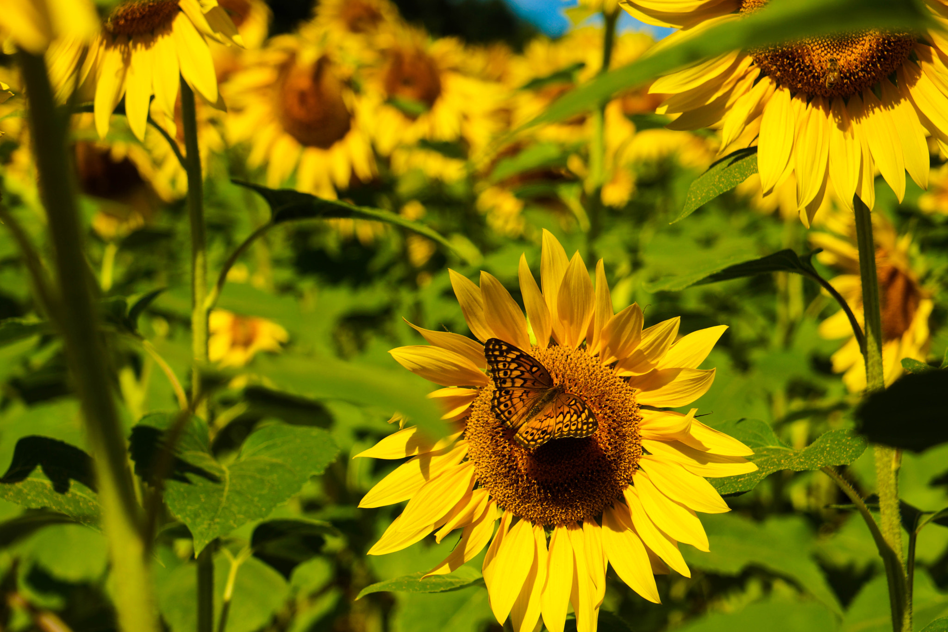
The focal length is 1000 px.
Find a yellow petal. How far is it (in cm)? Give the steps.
Location: (884, 143)
Endpoints: (867, 90), (901, 201)
Size in the image = sqrt((901 - 867)^2 + (201 - 90)^2) = 116 px
Real size: about 5.1 cm
Distance = focal length * real size / size in the image = 1000 * 5.1 / 116 = 44.0 cm
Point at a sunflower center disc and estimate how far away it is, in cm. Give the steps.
Location: (567, 459)
Endpoints: (493, 497), (633, 391)
Size in the image = sqrt((633 - 493)^2 + (497 - 391)^2) = 176 px
Real size: about 7.8 cm
Distance = focal length * real size / size in the image = 1000 * 7.8 / 176 = 44.3 cm
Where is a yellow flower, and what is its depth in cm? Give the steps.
Location: (891, 291)
Endpoints: (850, 213), (893, 380)
Size in the image = sqrt((893 - 850)^2 + (380 - 213)^2) = 172 px
Real size: about 12.3 cm
Distance = focal length * real size / size in the image = 1000 * 12.3 / 172 = 71.5 cm
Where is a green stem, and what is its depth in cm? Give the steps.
Location: (195, 247)
Endpoints: (187, 83), (204, 418)
Size in the image = sqrt((204 - 187)^2 + (418 - 83)^2) = 335 px
Real size: about 17.2 cm
Distance = focal length * real size / size in the image = 1000 * 17.2 / 335 = 51.3 cm
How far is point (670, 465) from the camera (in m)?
0.433
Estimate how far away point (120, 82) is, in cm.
49.6
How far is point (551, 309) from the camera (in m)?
0.448
